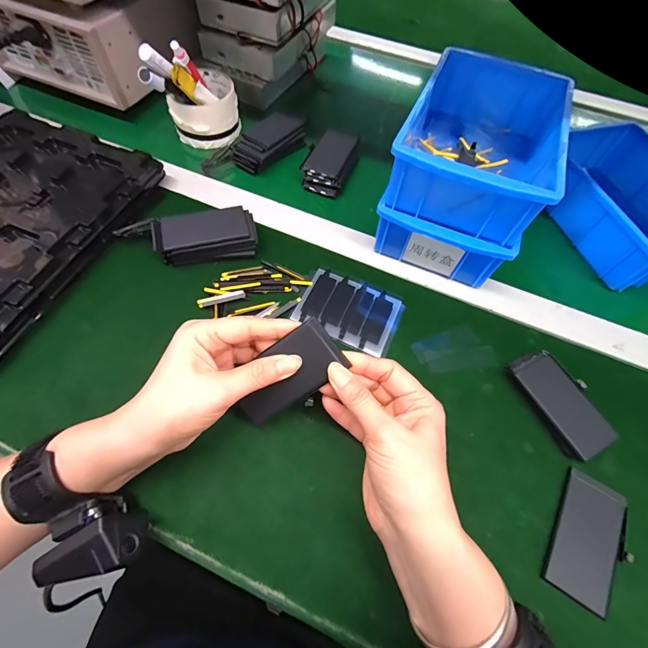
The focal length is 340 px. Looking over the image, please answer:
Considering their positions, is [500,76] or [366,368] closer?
[366,368]

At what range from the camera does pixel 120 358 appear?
1.041 ft

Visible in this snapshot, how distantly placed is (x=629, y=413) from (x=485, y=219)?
0.743 ft

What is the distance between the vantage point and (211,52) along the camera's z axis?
0.492 metres

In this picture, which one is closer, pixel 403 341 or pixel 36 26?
pixel 403 341

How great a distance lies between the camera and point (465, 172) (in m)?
0.270

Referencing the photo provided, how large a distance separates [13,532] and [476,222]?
0.414 meters

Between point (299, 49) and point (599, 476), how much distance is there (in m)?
0.630

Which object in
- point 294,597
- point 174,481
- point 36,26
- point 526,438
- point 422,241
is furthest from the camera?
point 36,26

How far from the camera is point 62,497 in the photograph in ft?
0.685

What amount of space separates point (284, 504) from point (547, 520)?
0.203m

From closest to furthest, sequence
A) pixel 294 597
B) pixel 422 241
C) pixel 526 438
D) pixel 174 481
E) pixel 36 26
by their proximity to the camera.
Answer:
pixel 294 597 < pixel 174 481 < pixel 526 438 < pixel 422 241 < pixel 36 26

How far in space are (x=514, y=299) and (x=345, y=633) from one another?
1.063 ft

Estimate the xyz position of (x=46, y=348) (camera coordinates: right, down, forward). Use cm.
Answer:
(-25.1, 2.2, 30.8)

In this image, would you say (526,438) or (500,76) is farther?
(500,76)

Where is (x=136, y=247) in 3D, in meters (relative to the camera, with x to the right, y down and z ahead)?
(-0.197, -0.081, 0.360)

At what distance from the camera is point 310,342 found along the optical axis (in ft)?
0.783

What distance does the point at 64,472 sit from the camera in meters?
0.207

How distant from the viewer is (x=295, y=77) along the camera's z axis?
0.533 metres

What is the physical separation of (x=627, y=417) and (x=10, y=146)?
0.729 meters

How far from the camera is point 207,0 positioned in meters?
0.455

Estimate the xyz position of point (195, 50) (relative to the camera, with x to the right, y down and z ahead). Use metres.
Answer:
(-0.192, -0.407, 0.508)

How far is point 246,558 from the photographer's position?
24.3 centimetres
